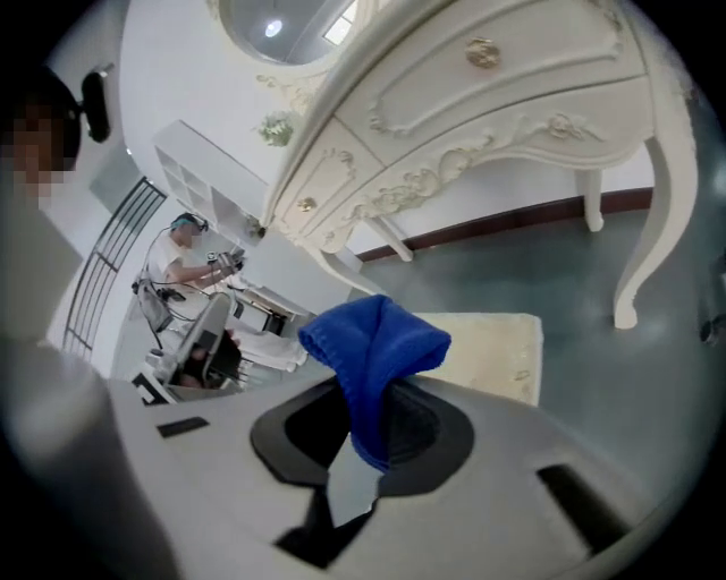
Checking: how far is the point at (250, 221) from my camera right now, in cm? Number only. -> 142.7
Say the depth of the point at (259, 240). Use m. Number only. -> 1.554
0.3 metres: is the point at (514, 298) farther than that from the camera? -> yes
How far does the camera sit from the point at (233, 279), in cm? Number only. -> 192.8
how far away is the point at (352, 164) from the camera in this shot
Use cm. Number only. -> 27.0
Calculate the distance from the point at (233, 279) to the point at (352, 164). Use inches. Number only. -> 92.7
